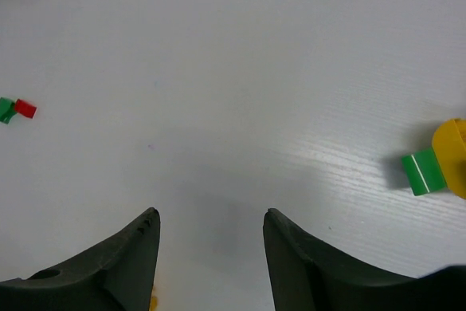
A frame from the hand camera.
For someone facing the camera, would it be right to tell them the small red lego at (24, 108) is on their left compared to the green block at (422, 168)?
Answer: no
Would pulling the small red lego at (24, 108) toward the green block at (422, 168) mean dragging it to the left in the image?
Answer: no
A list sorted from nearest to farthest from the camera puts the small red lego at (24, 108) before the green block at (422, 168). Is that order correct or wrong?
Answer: wrong
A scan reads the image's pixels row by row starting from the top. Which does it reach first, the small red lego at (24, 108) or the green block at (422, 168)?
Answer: the small red lego
